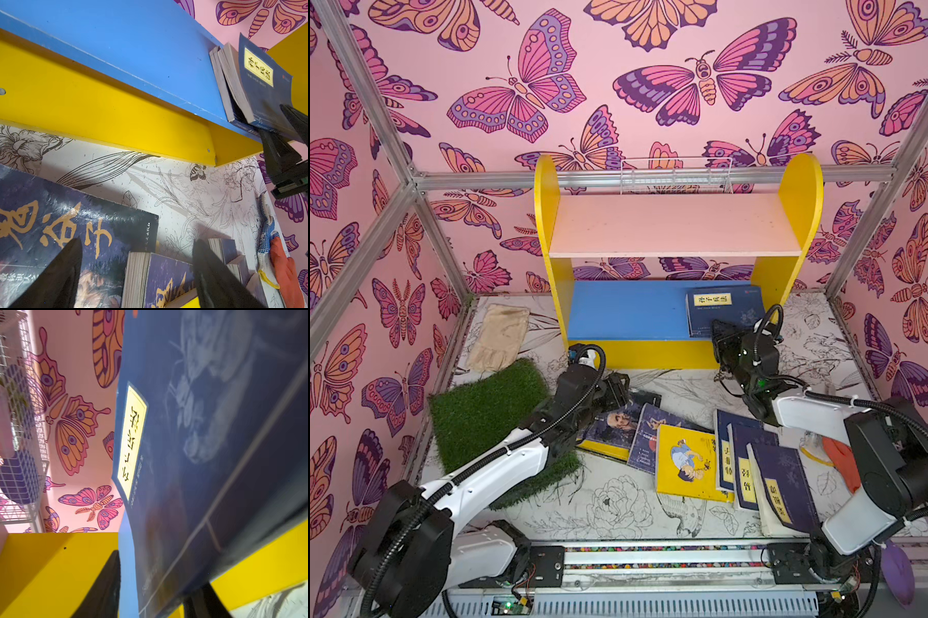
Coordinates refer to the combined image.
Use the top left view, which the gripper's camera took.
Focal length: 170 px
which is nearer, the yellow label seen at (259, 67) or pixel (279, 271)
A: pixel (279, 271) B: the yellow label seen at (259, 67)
B
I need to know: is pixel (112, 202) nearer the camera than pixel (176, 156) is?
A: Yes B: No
A
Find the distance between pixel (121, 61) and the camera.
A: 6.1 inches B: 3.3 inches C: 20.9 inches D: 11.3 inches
A
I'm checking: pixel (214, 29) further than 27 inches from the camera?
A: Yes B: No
B
